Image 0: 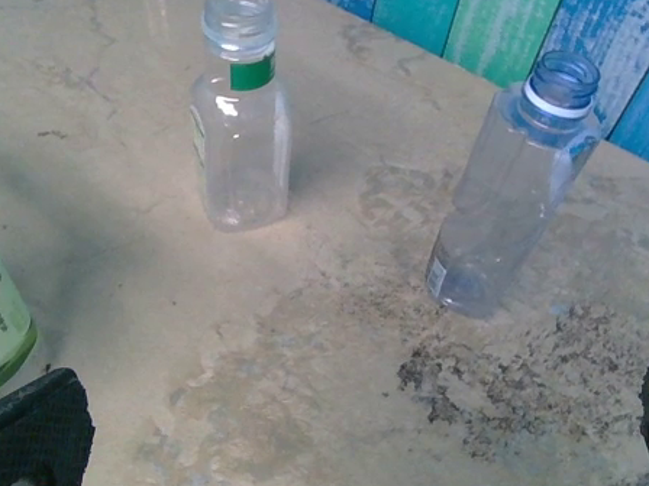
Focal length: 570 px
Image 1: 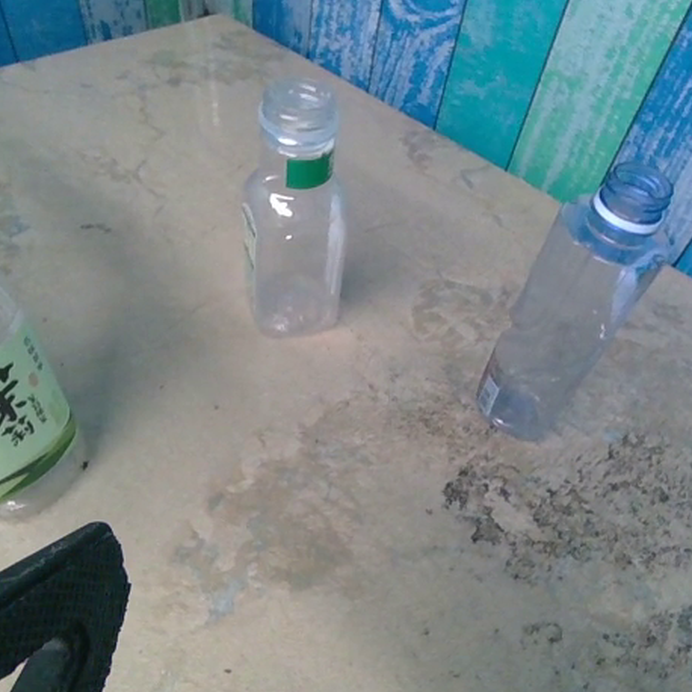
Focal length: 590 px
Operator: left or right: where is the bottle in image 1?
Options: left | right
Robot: right
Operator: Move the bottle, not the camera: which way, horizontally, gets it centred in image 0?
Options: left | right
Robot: left
